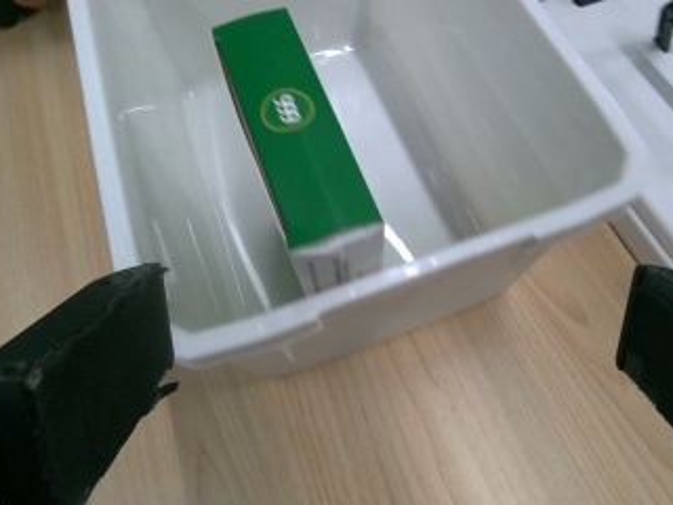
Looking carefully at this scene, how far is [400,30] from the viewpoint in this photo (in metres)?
0.305

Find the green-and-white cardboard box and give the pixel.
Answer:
(306, 158)

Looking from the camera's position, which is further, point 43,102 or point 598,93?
point 43,102

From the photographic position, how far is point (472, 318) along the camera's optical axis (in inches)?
10.19

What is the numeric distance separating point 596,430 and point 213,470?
19.9 centimetres

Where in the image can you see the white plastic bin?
(501, 264)

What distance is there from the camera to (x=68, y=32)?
36.3 centimetres

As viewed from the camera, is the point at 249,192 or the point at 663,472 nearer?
the point at 663,472

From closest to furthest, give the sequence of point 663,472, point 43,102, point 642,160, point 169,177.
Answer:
point 642,160
point 663,472
point 169,177
point 43,102

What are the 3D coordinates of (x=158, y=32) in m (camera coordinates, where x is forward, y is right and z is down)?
(0.290, -0.111, -0.138)

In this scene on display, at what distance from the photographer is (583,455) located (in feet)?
0.748

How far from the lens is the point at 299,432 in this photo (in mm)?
240

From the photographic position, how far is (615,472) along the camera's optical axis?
224 millimetres

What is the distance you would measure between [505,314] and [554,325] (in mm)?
28

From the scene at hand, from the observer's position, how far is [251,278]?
0.899 feet

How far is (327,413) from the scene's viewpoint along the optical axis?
0.797 ft

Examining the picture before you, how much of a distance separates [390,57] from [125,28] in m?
0.172

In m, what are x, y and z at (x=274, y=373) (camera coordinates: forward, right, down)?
(0.234, -0.031, 0.061)

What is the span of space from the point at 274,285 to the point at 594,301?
0.613ft
